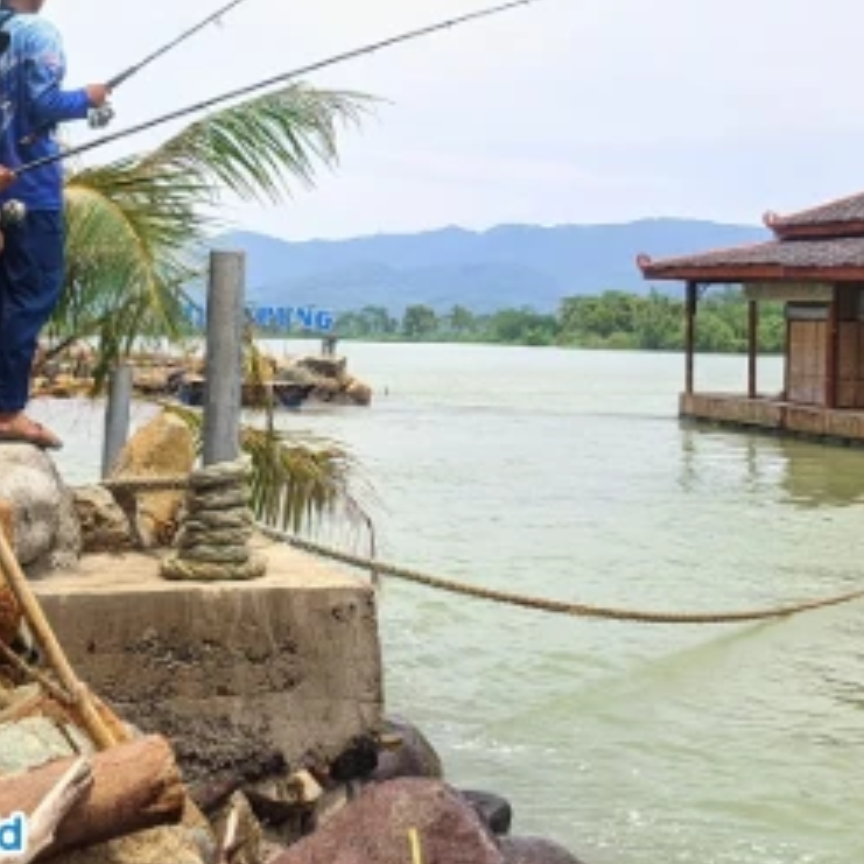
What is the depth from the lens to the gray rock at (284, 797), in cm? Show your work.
Opposite edges: (252, 807), (324, 787)
Real size across the line of sight ≈ 20.3 cm
Size in pixels = sqrt((324 - 252)^2 + (807 - 787)^2) = 75 px
Focal length ≈ 1690 px
Distance = focal length * real size / size in pixels = 1690 * 20.3 / 75 = 457.4 cm
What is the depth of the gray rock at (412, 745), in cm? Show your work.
Opposite edges: (372, 773), (444, 773)
Real size across the line of sight ≈ 23.2 cm
Size in pixels = 444 - 372 = 72 px
Distance = focal length * real size / size in pixels = 1690 * 23.2 / 72 = 544.6 cm
